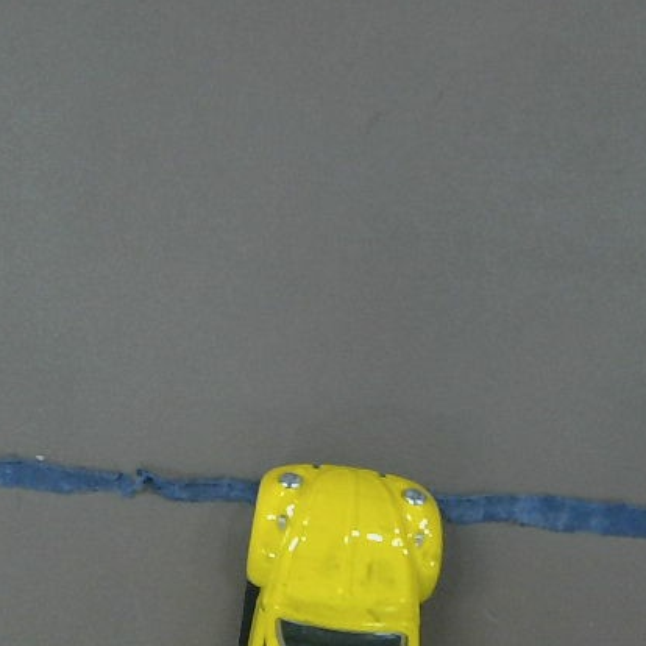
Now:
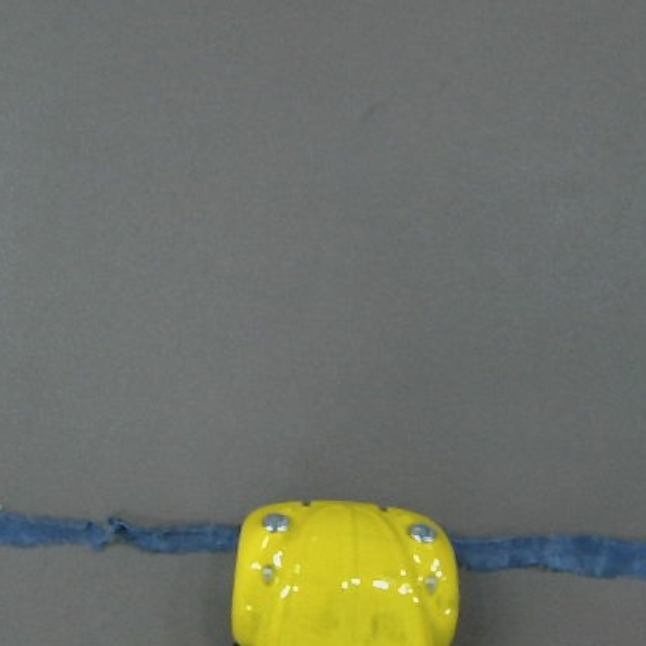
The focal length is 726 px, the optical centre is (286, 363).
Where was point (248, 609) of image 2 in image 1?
[263, 551]
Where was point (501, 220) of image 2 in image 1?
[487, 219]
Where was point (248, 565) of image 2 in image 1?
[265, 515]
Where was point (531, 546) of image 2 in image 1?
[503, 504]
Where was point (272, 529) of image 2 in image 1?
[287, 485]
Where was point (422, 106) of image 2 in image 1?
[421, 115]
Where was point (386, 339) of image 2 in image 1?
[383, 321]
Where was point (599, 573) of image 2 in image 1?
[561, 527]
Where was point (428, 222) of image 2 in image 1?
[423, 218]
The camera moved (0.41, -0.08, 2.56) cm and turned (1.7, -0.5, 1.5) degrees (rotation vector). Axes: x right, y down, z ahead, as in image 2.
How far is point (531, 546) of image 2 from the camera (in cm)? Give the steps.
In image 1: (503, 504)
Lens distortion: small
Corrected for the turn = (503, 504) rotated by (-1.7, 0.5, -1.5) degrees = (515, 521)
Parallax in y = 521 - 546 = -25 px
Pixels from centre = 521 - 363 = 158 px
Depth = (focal length × move down - pixels from centre × move ahead) / parallax = (726 × (-0.08) - 158 × 2.56) / (-25) = (-58.08 - 404.48) / (-25) = -462.56 / (-25) = 18.5 cm
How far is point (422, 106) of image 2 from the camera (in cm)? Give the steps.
In image 1: (421, 115)
Lens distortion: small
Corrected for the turn = (421, 115) rotated by (-1.7, 0.5, -1.5) degrees = (420, 135)
Parallax in y = 135 - 106 = 29 px
Pixels from centre = 135 - 363 = -228 px
Depth = (focal length × move down - pixels from centre × move ahead) / parallax = (726 × (-0.08) - (-228) × 2.56) / 29 = (-58.08 - (-583.68)) / 29 = 525.6 / 29 = 18.1 cm
